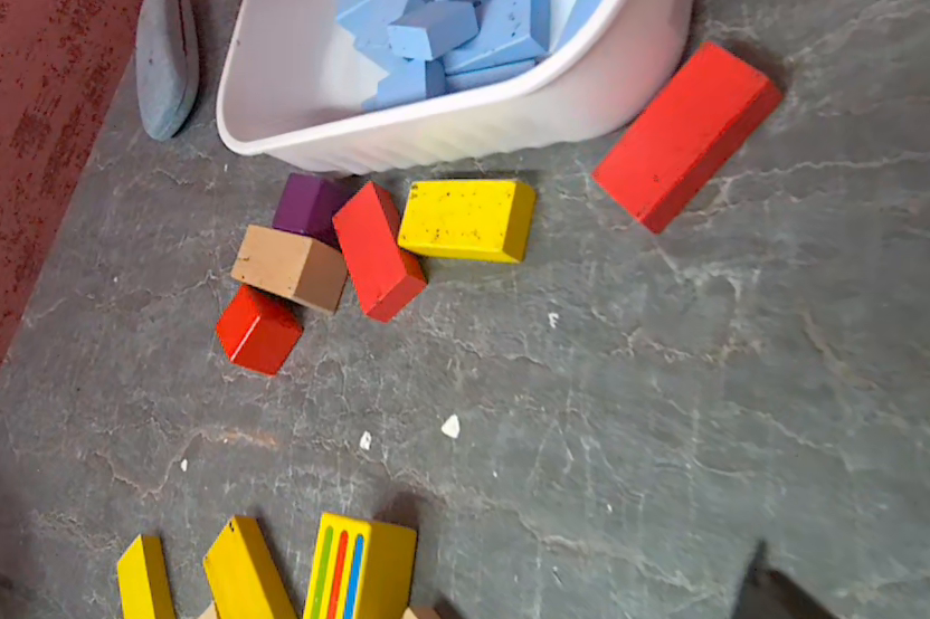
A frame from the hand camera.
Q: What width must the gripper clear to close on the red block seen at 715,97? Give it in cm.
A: around 3.1 centimeters
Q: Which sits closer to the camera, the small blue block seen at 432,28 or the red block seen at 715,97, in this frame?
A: the red block
